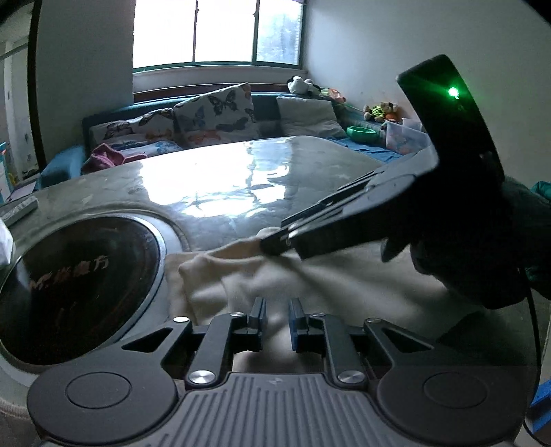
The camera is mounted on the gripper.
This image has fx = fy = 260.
How far away from the viewer does the spot at pixel (243, 61) sit? Answer: 224 centimeters.
Is the distance from the camera to the spot at pixel (200, 84) greater than the distance to the spot at pixel (327, 78)? True or false? Answer: False.
Is the distance from the camera to the spot at pixel (209, 53) greater than the distance to the spot at pixel (344, 345)? True or false? Answer: True.
